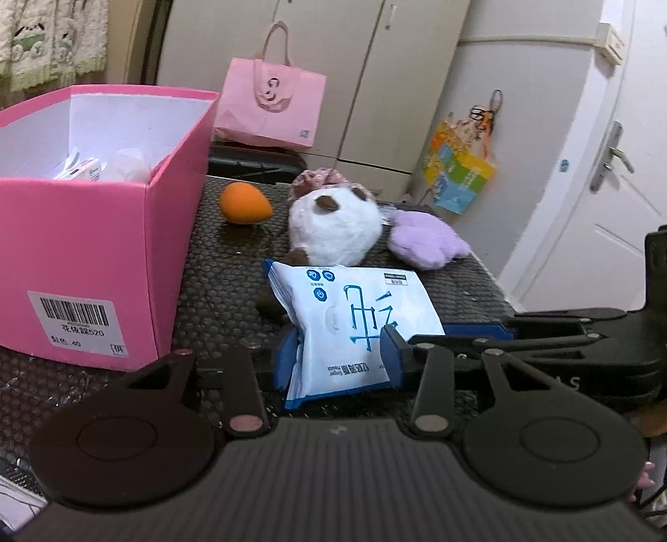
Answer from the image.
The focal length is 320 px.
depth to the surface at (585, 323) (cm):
14.8
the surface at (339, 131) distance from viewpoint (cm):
107.9
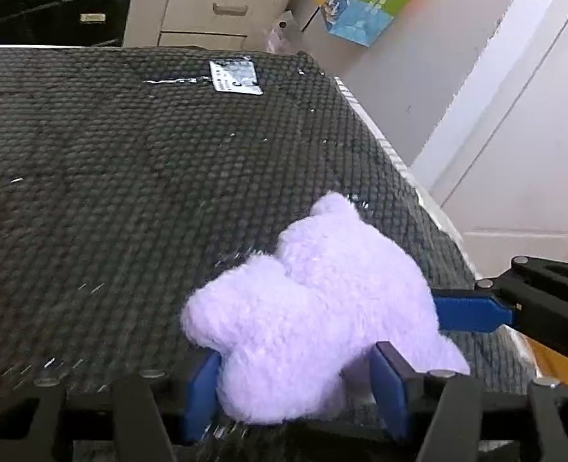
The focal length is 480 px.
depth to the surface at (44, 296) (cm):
21.0
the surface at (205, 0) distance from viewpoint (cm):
112.4
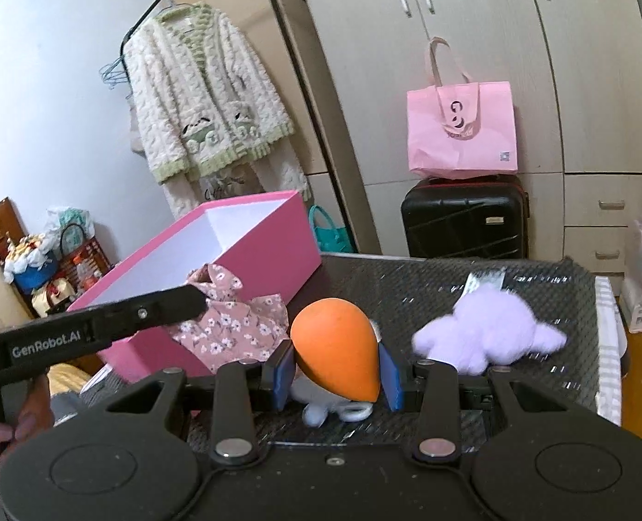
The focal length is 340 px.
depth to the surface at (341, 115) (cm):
132.9
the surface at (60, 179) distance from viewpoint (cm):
119.3
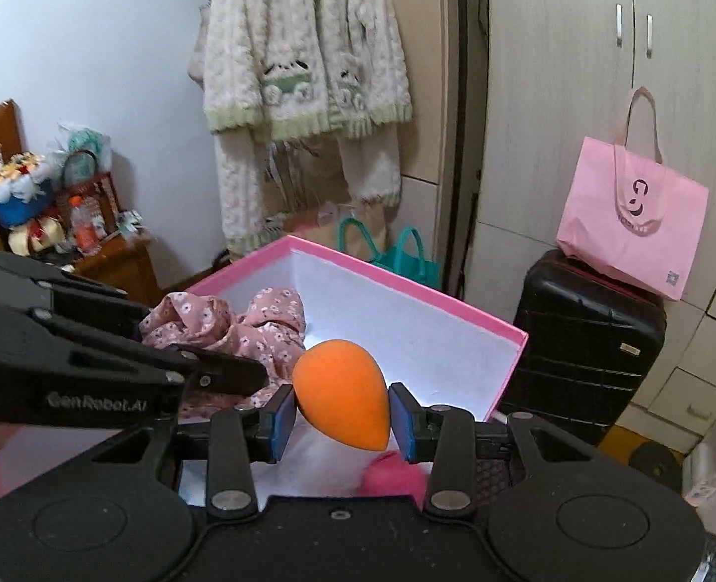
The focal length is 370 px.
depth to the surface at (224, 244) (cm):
155.5
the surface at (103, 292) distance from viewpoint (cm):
16.1
